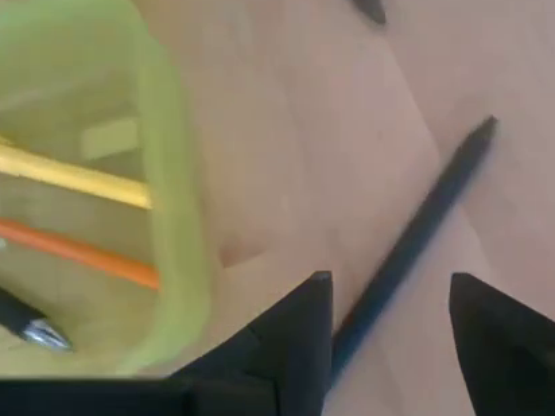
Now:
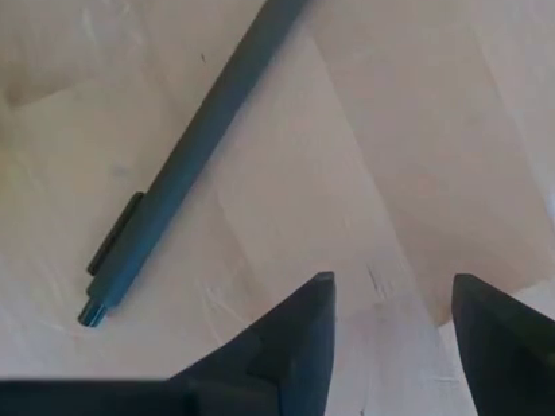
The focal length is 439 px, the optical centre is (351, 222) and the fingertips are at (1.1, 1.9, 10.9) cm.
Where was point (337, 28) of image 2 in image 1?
[488, 210]
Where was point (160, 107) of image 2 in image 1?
[340, 272]
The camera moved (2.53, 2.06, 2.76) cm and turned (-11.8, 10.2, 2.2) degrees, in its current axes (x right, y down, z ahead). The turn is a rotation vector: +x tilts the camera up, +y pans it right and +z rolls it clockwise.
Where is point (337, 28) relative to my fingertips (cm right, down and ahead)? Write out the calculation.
Same point in image 1: (488, 210)
Lens distortion: small
Without the rotation = (488, 210) rotated by (11.8, -10.2, -2.2) degrees = (406, 116)
Shift in y = 116 - 28 = 88 px
Pixels from centre = 116 - 222 = -106 px
Depth = (focal length × move down - pixels from centre × move ahead) / shift = (439 × 2.06 - (-106) × 2.76) / 88 = (904.34 - (-292.56)) / 88 = 1196.9 / 88 = 13.6 cm
Right of the camera = (x - centre x) × depth / focal length = (337 - 351) × 13.6 / 439 = -0.4 cm
Down from the camera = (y - centre y) × depth / focal length = (28 - 222) × 13.6 / 439 = -6.0 cm
Offset = (right, down, depth) - fingertips = (-0.4, -6.0, 13.6) - (1.1, 1.9, 10.9) = (-1.5, -7.9, 2.7) cm
If I closed now, would that point be between the fingertips? no
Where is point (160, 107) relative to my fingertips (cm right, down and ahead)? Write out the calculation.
Same point in image 1: (340, 272)
Lens distortion: small
Without the rotation = (340, 272) rotated by (11.8, -10.2, -2.2) degrees = (261, 183)
Shift in x = 261 - 160 = 101 px
Pixels from centre = 261 - 351 = -90 px
Depth = (focal length × move right - pixels from centre × move ahead) / shift = (439 × 2.53 - (-90) × 2.76) / 101 = (1110.67 - (-248.4)) / 101 = 1359.07 / 101 = 13.5 cm
Right of the camera = (x - centre x) × depth / focal length = (160 - 351) × 13.5 / 439 = -5.9 cm
Down from the camera = (y - centre y) × depth / focal length = (107 - 222) × 13.5 / 439 = -3.5 cm
Offset = (right, down, depth) - fingertips = (-5.9, -3.5, 13.5) - (1.1, 1.9, 10.9) = (-7.0, -5.4, 2.6) cm
If I closed now, would that point be between the fingertips? no
